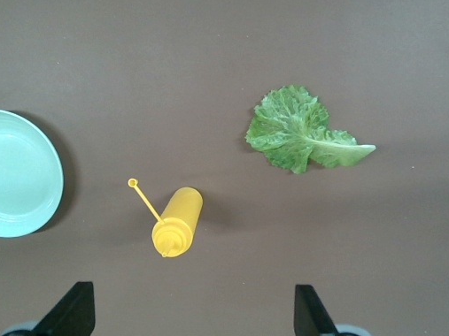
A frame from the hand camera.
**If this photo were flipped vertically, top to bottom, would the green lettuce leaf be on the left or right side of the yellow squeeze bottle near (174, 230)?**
right

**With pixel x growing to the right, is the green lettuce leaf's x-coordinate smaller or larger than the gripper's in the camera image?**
larger

